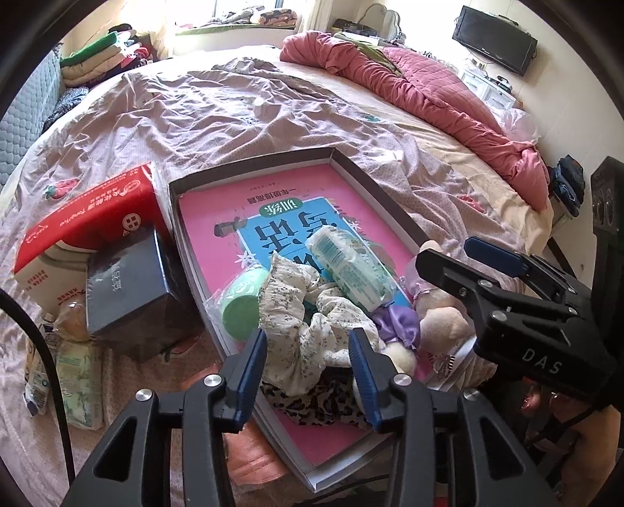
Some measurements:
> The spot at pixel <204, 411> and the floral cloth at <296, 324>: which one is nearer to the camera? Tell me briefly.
The spot at pixel <204, 411>, by the look of it.
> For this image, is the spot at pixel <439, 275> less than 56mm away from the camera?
No
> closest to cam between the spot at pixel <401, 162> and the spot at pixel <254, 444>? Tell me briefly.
Looks like the spot at pixel <254, 444>.
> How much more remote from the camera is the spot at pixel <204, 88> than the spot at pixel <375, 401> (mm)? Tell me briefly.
by 398mm
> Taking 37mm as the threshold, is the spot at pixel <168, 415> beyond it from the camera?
Yes
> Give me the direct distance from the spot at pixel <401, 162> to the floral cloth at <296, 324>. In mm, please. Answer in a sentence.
It comes to 339mm.
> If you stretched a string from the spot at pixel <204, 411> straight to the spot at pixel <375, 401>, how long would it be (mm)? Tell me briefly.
Just about 56mm.
